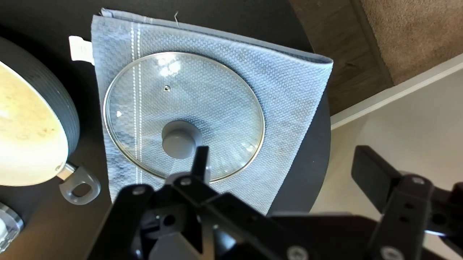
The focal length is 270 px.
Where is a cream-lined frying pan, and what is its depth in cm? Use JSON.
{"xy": [39, 119], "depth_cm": 46.1}
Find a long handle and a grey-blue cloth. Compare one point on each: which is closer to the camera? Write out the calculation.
Long handle: pixel (74, 175), depth ~ 44.6 cm
Grey-blue cloth: pixel (285, 72), depth ~ 38.5 cm
Comparison: 38.5 < 44.6
Answer: grey-blue cloth
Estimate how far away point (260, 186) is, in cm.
53.1
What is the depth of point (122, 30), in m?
0.364
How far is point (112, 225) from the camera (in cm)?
8.8
